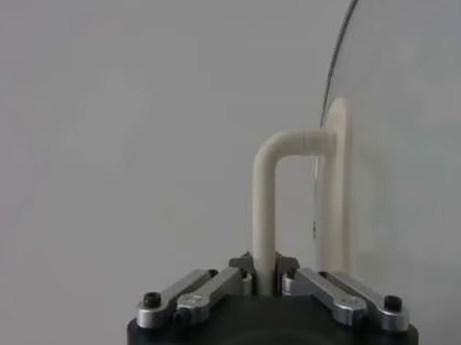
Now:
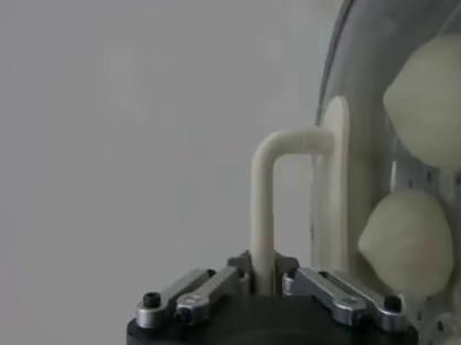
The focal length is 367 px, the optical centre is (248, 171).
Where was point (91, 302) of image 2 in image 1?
[181, 41]
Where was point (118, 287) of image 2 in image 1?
[202, 27]
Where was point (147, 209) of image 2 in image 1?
out of view
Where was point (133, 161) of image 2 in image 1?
out of view
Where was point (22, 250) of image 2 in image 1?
out of view
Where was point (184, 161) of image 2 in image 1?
out of view
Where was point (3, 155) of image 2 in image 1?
out of view
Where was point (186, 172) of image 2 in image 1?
out of view
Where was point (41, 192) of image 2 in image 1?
out of view
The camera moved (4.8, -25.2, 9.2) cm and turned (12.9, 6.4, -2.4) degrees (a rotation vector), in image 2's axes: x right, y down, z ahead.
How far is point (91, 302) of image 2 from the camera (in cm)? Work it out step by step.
In image 1: (181, 41)
Lens distortion: small
With the camera's turn undone = (181, 41) rotated by (-12.9, -6.4, 2.4) degrees = (146, 123)
Disparity in y = 123 − 302 = -179 px
Pixels from centre = 123 − 171 = -48 px
Depth = (focal length × move down − pixels from centre × move ahead) / disparity = (367 × (-25.2) − (-48) × 9.2) / (-179) = (-9248.4 − (-441.6)) / (-179) = -8806.8 / (-179) = 49.2 cm
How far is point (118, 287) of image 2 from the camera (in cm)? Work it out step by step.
In image 1: (202, 27)
Lens distortion: small
With the camera's turn undone = (202, 27) rotated by (-12.9, -6.4, 2.4) degrees = (168, 112)
Disparity in y = 112 − 287 = -175 px
Pixels from centre = 112 − 171 = -59 px
Depth = (focal length × move down − pixels from centre × move ahead) / disparity = (367 × (-25.2) − (-59) × 9.2) / (-175) = (-9248.4 − (-542.8)) / (-175) = -8705.6 / (-175) = 49.7 cm
